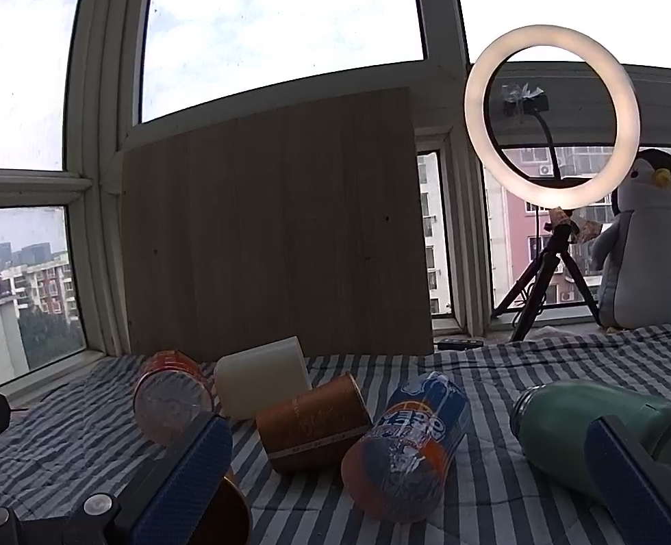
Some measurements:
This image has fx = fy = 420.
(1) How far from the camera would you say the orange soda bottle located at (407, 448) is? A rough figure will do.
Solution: 23cm
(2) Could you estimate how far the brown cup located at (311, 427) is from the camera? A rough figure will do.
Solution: 30cm
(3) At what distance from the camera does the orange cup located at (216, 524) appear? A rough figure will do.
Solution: 23cm
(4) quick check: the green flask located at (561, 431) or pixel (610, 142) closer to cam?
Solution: the green flask located at (561, 431)
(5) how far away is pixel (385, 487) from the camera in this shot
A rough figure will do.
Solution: 23cm
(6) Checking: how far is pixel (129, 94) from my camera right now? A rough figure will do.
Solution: 75cm
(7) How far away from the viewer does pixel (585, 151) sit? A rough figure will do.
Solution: 53cm
